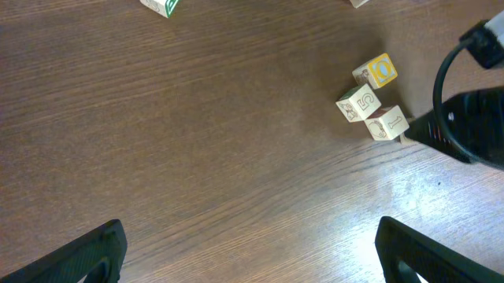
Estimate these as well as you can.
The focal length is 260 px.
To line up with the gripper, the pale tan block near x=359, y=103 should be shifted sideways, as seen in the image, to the left.
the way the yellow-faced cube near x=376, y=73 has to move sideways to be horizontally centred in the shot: left.
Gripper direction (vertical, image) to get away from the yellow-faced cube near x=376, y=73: down.
